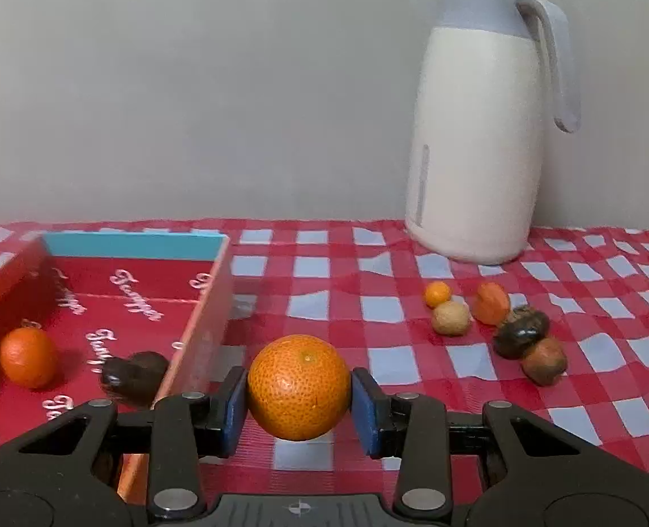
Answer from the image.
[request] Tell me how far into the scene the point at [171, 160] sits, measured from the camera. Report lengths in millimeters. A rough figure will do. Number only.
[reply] 479
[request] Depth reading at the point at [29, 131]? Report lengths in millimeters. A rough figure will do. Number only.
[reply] 449
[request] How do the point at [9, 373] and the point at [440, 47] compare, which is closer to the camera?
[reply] point at [9, 373]
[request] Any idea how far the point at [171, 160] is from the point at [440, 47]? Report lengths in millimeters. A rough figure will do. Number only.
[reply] 332
